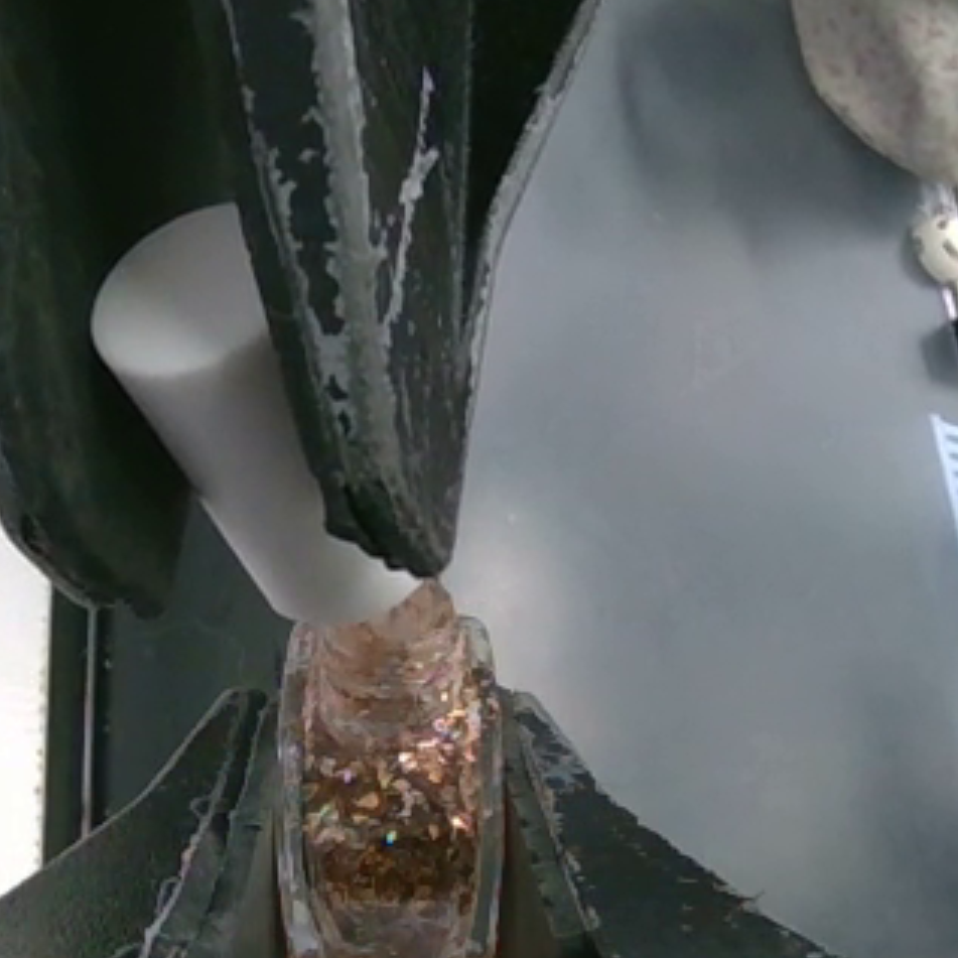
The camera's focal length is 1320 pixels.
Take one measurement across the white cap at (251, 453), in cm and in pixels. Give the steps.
True span ≈ 3.3 cm
Opposite edges: (145, 237), (336, 625)
Span in pixels = √((336 − 145)² + (625 − 237)²) = 432 px
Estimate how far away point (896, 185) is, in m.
0.790
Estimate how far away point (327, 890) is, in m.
0.117
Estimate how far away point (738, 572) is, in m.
0.599
